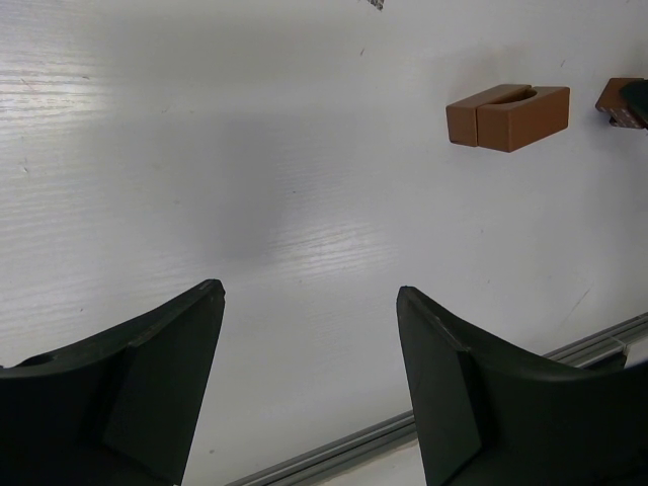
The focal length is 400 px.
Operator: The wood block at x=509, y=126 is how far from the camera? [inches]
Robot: Roughly 10.5 inches
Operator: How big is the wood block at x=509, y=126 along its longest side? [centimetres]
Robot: Roughly 6.6 centimetres
